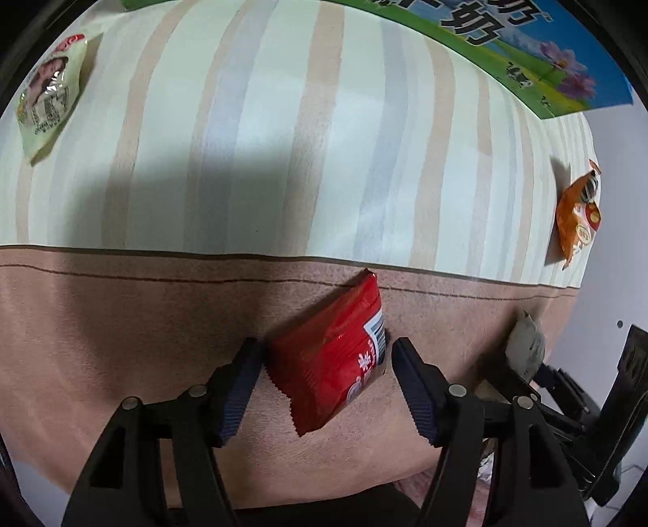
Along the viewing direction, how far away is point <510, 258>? The depth is 14.8 cm.
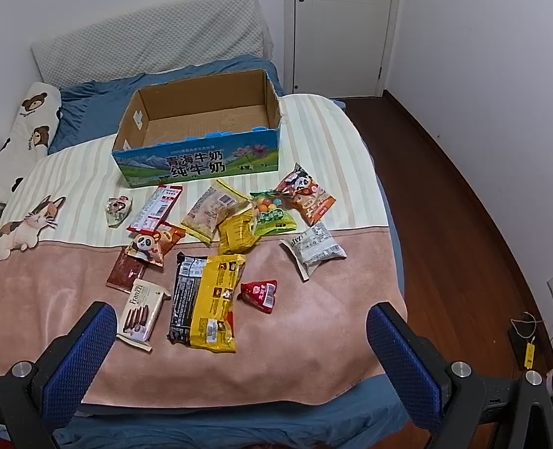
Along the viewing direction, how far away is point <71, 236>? The depth is 51.1 cm.
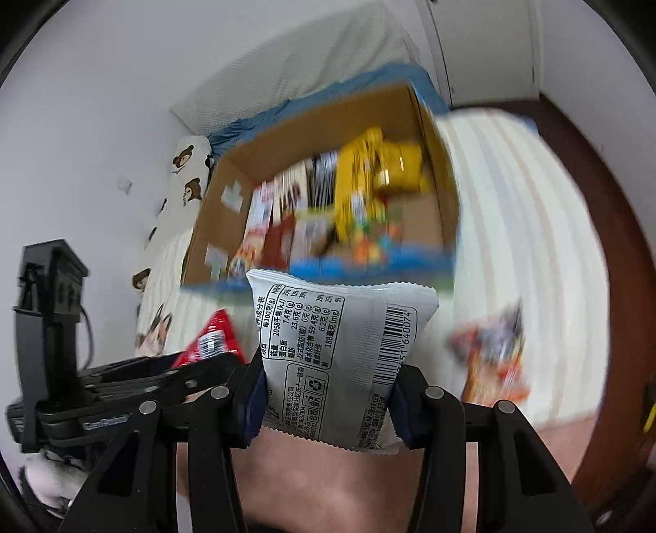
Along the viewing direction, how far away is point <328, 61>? The depth is 103.2 cm.
